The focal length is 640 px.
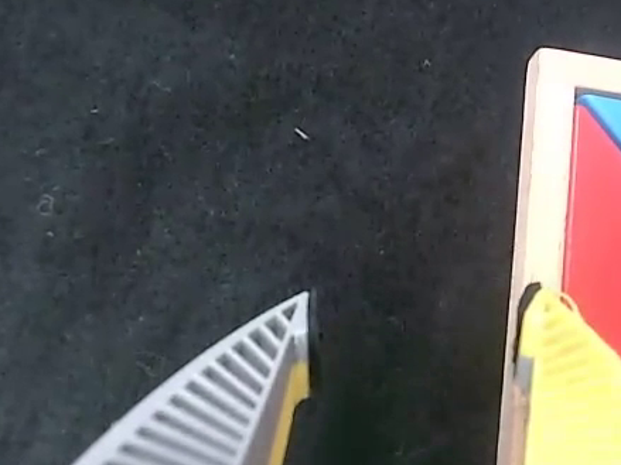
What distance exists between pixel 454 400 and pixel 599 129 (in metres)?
0.080

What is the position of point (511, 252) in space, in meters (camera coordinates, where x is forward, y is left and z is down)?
(0.163, -0.052, 0.005)

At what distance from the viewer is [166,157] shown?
164 millimetres

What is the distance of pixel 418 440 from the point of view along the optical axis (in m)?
0.154

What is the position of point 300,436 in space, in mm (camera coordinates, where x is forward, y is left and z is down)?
(153, 2, 48)

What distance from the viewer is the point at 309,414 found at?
0.154m

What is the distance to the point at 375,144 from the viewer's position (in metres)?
0.167

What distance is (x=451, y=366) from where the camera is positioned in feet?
0.517

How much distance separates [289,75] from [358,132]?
0.078 feet

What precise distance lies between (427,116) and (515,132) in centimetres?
2.4

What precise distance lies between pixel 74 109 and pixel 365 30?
78mm

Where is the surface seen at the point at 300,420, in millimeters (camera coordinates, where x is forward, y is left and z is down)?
(154, 2, 44)

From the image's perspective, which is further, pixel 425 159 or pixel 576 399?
pixel 425 159

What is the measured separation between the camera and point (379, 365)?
0.157 metres

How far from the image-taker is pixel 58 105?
0.543ft

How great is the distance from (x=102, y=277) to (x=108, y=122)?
1.55 inches

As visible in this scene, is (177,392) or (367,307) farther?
(367,307)

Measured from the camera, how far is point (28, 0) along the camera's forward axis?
17.0 cm

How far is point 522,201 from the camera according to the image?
162 mm

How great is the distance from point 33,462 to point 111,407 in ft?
0.065
